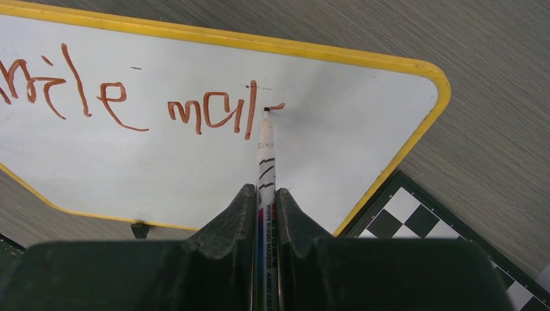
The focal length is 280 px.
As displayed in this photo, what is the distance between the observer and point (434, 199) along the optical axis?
36.5 centimetres

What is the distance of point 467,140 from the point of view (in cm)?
37.4

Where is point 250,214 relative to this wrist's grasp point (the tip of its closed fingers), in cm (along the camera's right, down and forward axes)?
(-0.5, 0.3, -4.4)

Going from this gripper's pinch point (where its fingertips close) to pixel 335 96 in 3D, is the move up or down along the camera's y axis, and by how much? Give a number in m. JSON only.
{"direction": "up", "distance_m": 0.054}

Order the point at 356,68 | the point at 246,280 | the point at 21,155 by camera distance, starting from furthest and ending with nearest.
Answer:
the point at 21,155
the point at 356,68
the point at 246,280

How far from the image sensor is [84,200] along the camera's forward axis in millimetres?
314

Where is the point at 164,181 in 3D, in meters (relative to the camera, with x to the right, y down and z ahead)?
(-0.100, 0.021, 0.262)

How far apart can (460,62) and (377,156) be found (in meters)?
0.269

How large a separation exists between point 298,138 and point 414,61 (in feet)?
0.271

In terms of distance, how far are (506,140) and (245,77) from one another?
399 mm

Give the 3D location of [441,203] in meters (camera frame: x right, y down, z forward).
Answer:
(0.235, 0.062, 0.385)

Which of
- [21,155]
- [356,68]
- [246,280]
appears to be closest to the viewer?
[246,280]

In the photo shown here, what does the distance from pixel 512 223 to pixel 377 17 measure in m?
0.342

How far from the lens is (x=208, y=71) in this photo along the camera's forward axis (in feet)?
0.506

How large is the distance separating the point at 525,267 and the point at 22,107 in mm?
606

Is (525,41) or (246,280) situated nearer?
(246,280)

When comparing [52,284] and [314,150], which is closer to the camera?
[52,284]

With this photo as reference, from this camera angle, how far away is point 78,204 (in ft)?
1.065

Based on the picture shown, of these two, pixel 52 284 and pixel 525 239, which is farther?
pixel 525 239

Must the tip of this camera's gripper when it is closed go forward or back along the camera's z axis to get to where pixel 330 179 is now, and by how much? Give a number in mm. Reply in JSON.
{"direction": "forward", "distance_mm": 80}

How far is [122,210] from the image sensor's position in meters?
0.333

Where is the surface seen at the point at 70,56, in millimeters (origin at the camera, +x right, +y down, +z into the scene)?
(-112, -57, 154)

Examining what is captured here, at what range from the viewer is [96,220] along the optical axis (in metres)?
0.384

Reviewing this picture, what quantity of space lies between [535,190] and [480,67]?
0.621ft

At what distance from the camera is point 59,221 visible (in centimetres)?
38.2

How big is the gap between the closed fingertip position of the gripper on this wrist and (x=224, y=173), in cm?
9.9

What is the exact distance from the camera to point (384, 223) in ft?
1.201
